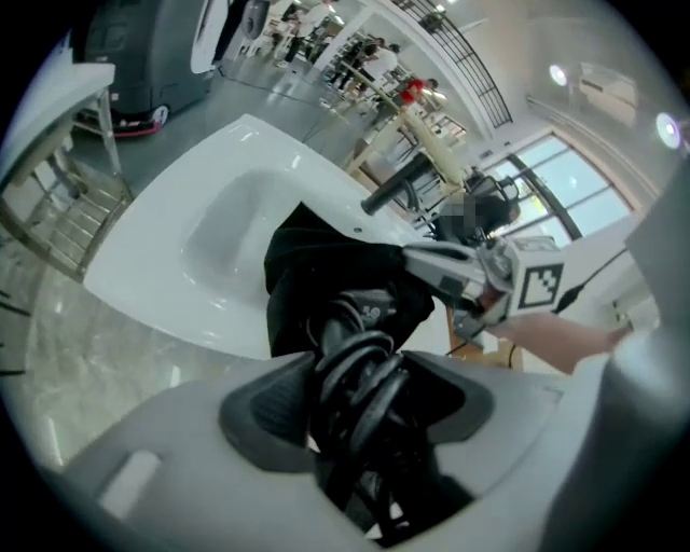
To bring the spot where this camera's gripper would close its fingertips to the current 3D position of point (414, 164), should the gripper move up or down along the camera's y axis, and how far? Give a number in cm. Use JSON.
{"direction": "up", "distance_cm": 26.8}

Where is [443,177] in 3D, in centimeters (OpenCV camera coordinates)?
(34.0, -36.2, 51.1)

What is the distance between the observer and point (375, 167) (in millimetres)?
663

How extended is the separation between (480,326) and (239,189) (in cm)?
39.9

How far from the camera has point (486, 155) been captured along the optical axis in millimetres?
3514

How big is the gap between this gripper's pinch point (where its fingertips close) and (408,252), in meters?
0.130

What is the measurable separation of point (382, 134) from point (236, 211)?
520 millimetres

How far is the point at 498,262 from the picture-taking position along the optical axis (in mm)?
147

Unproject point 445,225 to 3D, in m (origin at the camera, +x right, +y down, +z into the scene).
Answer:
(0.680, -0.351, 1.071)

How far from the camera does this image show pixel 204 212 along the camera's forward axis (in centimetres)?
16.4

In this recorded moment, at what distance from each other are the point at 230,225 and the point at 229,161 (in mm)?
110

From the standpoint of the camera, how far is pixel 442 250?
0.703 ft

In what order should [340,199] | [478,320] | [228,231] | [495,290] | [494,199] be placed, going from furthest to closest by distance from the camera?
[494,199] → [340,199] → [228,231] → [478,320] → [495,290]

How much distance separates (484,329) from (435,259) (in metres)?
0.108

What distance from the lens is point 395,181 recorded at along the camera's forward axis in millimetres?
308

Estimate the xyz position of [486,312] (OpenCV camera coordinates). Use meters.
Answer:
(0.147, 0.042, 0.147)

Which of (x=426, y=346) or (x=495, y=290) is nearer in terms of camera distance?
(x=495, y=290)

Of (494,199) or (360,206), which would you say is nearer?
(360,206)

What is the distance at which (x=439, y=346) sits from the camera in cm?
41.0

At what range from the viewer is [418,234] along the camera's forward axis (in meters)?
0.522

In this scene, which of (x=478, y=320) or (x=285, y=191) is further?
(x=285, y=191)

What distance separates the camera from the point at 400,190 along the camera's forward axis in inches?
12.40

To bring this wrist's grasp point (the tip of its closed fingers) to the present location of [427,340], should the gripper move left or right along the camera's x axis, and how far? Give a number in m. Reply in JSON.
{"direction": "right", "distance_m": 0.189}

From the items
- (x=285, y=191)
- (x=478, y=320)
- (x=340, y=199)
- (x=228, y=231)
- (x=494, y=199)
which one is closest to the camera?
(x=478, y=320)

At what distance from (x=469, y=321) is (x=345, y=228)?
1.011 feet

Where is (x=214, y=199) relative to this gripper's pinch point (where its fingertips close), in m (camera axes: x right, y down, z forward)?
(-0.200, -0.156, 0.064)
